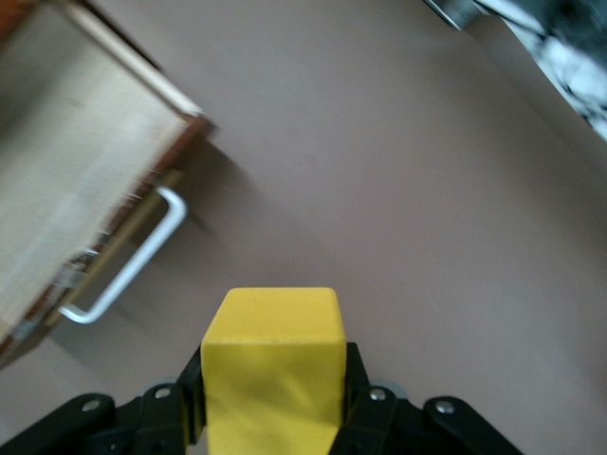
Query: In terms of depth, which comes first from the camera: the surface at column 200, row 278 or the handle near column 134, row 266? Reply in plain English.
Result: The handle near column 134, row 266, by the look of it.
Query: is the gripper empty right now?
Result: No, it's holding something.
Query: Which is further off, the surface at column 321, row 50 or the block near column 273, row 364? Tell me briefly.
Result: Farther: the surface at column 321, row 50
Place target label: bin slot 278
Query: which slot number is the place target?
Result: slot 278
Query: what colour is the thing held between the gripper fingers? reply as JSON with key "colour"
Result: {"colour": "yellow"}
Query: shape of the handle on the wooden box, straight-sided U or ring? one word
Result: U
